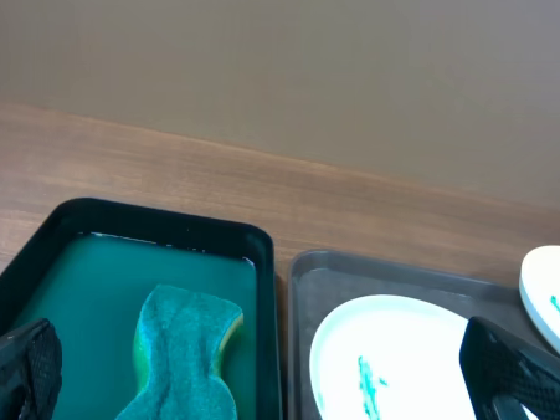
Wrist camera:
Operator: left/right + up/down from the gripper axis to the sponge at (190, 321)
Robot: Left: 4.7 cm, then down: 11.9 cm
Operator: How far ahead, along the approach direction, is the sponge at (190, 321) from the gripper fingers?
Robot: 13.3 cm
